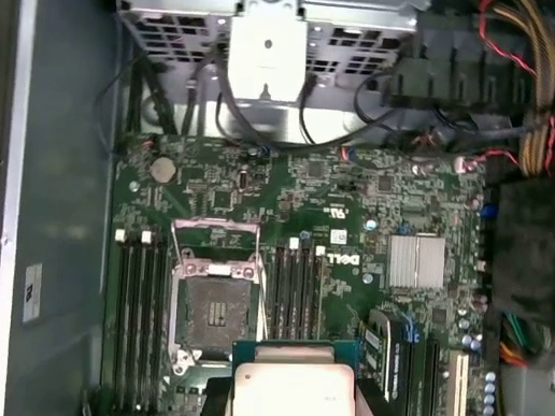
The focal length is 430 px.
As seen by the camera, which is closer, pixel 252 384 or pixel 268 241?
pixel 252 384

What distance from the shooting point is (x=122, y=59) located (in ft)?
1.142

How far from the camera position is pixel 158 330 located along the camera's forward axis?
0.337 m

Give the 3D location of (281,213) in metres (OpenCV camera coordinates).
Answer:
(0.003, 0.005, 0.350)

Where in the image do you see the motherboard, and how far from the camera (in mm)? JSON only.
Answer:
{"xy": [357, 204], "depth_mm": 353}

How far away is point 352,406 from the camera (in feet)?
0.484

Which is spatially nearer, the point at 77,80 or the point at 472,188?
the point at 77,80

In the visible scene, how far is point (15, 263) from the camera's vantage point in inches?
7.66

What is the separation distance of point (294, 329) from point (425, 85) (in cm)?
20.7

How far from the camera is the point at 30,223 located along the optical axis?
223 millimetres

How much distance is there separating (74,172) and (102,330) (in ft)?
0.458

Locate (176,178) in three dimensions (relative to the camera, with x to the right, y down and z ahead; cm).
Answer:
(-8.2, -2.4, 34.8)

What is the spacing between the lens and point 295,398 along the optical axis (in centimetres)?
14.7

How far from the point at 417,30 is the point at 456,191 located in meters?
0.140

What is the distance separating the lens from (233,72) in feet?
0.890

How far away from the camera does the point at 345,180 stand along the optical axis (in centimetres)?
35.4

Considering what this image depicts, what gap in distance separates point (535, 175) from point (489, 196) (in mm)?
50

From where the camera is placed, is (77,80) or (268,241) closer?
(77,80)
